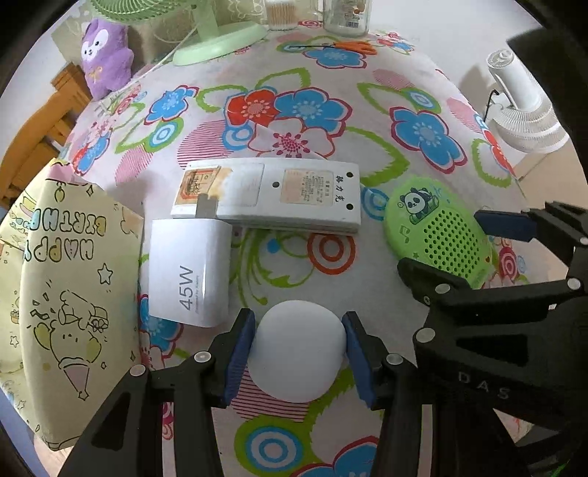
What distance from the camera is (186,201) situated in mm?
131

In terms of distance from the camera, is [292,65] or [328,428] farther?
[292,65]

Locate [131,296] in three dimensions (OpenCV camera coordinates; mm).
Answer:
(-116, 28, 125)

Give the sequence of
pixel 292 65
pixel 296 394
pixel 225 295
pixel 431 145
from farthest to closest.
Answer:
pixel 292 65 → pixel 431 145 → pixel 225 295 → pixel 296 394

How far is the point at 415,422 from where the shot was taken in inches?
1.73

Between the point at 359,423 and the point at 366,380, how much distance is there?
7.2 cm

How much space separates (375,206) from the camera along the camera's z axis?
14.4 cm

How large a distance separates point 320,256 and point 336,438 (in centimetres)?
11.9

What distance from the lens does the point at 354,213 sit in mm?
124

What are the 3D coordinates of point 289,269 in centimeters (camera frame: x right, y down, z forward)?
(-0.4, 0.8, 13.6)

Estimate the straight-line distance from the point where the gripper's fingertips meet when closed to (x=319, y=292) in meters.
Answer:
0.019

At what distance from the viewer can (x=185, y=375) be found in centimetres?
6.4

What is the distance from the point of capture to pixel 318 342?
103mm

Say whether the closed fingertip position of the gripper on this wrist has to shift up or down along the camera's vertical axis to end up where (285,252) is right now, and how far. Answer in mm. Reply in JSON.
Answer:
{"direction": "up", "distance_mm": 37}

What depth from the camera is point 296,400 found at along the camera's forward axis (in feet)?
0.316

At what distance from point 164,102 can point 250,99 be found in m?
0.128

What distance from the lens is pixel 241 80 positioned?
0.647 ft

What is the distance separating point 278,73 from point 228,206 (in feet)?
0.639

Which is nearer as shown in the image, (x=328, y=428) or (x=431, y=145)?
(x=328, y=428)

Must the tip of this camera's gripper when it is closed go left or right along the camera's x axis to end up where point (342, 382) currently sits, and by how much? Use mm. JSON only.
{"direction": "right", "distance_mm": 27}

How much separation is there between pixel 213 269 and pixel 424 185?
0.484 ft

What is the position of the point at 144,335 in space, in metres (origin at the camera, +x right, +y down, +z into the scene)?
(-0.108, 0.057, 0.127)

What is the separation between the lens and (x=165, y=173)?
0.164 m

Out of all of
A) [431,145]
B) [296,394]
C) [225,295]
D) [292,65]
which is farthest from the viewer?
[292,65]

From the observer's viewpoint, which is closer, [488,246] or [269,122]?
[488,246]

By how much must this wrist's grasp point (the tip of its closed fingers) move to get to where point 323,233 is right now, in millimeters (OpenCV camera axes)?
(17, -49, 11)

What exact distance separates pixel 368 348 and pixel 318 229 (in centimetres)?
7.6
